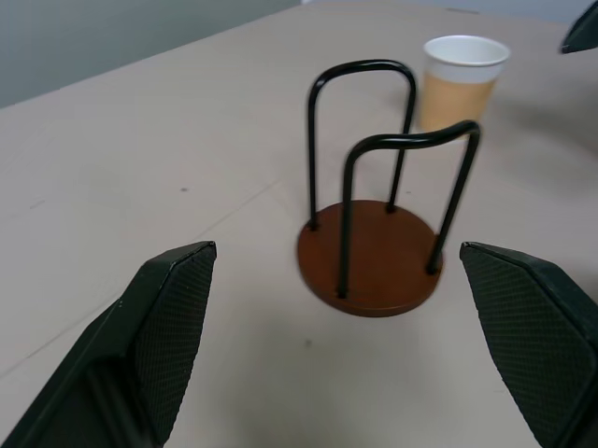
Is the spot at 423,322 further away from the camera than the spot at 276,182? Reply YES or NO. NO
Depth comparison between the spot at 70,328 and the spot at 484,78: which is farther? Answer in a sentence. It's the spot at 484,78.
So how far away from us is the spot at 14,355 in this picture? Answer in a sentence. The spot at 14,355 sits about 23.3 cm away.
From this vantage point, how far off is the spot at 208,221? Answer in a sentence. The spot at 208,221 sits about 30.9 cm away.
